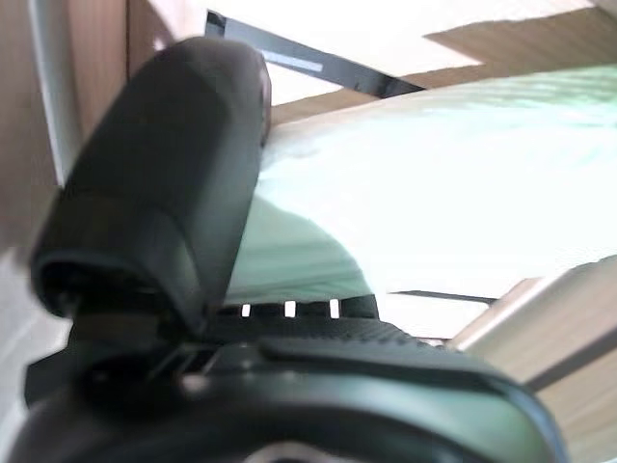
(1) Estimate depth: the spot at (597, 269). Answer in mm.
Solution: Somewhere near 228mm.
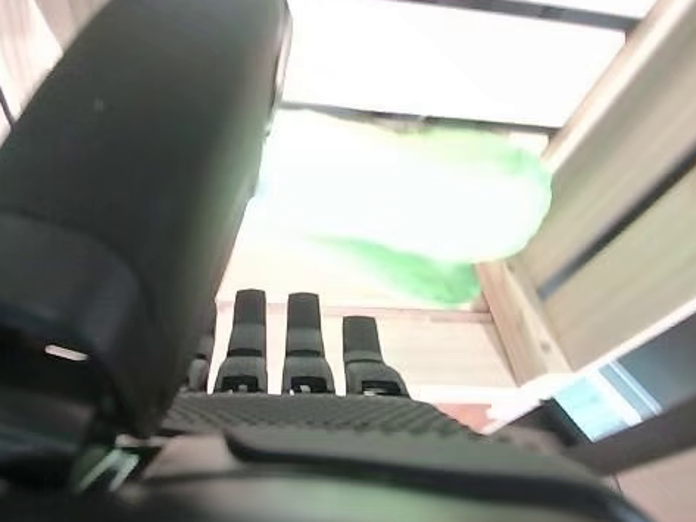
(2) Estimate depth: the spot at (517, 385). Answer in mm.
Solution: Somewhere near 362mm.
